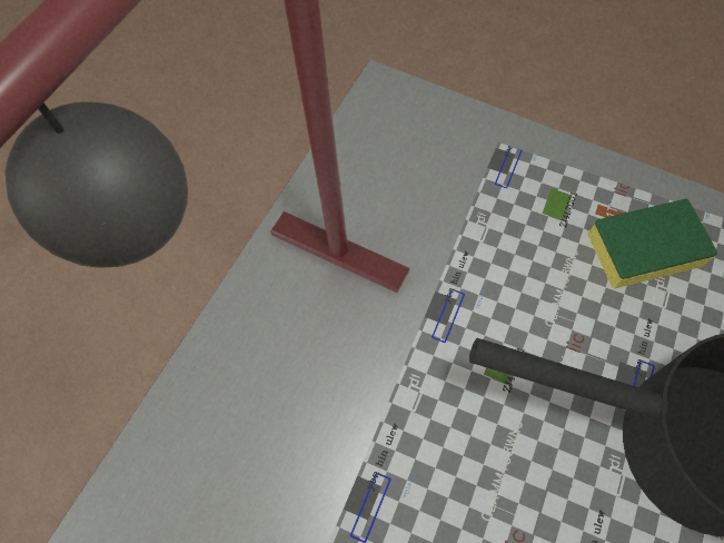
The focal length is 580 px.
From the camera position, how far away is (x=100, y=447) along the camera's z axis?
1.291 meters

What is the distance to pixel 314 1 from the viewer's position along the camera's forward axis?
1.163ft

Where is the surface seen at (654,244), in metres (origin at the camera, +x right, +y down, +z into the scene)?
(0.316, -0.029, 0.612)

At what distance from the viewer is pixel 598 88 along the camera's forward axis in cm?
169.4

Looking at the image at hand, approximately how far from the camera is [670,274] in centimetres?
62.5

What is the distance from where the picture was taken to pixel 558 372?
18.59 inches

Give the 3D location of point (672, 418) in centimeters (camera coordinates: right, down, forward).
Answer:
(30.9, 14.7, 55.6)

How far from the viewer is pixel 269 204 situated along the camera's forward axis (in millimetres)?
1554

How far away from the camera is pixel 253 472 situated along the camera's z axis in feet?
1.822

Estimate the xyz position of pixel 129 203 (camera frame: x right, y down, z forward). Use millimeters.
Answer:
(-94, -28, 243)

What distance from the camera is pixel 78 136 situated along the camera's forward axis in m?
0.237

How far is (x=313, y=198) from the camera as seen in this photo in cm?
69.0

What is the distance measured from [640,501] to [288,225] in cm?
45.8
